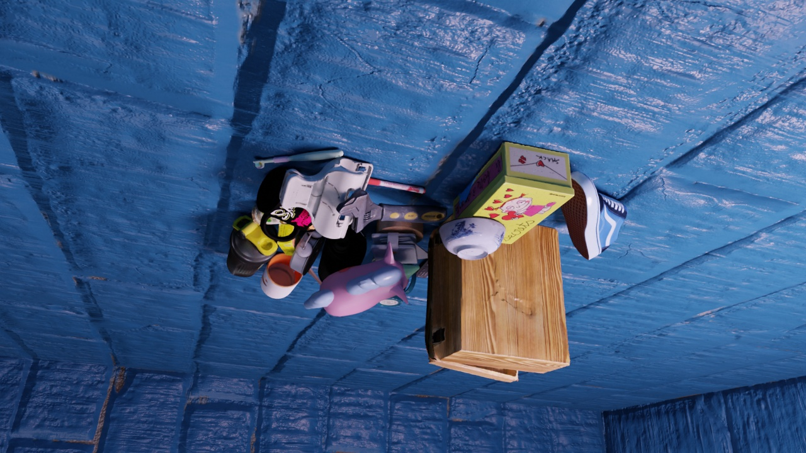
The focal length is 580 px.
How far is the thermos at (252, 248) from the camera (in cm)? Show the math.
Edge pixels: (262, 232), (227, 268)
True size parallel to the image plane ≈ 10.6 cm
Size in pixels = √((262 - 227)² + (268 - 232)²) = 50 px
Depth = focal length · true size / size in pixels = 580 · 10.6 / 50 = 123.0 cm
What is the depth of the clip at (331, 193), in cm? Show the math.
Edge pixels: (350, 158), (320, 234)
True size parallel to the image plane ≈ 13.0 cm
Size in pixels = √((350 - 320)² + (234 - 158)²) = 82 px
Depth = focal length · true size / size in pixels = 580 · 13.0 / 82 = 92.0 cm
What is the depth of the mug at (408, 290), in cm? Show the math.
Edge pixels: (416, 263), (390, 306)
True size parallel to the image plane ≈ 11.4 cm
Size in pixels = √((416 - 390)² + (306 - 263)²) = 50 px
Depth = focal length · true size / size in pixels = 580 · 11.4 / 50 = 132.2 cm
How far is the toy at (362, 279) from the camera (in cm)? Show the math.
Edge pixels: (304, 307), (394, 254)
True size parallel to the image plane ≈ 20.1 cm
Size in pixels = √((394 - 304)² + (307 - 254)²) = 104 px
Depth = focal length · true size / size in pixels = 580 · 20.1 / 104 = 112.1 cm
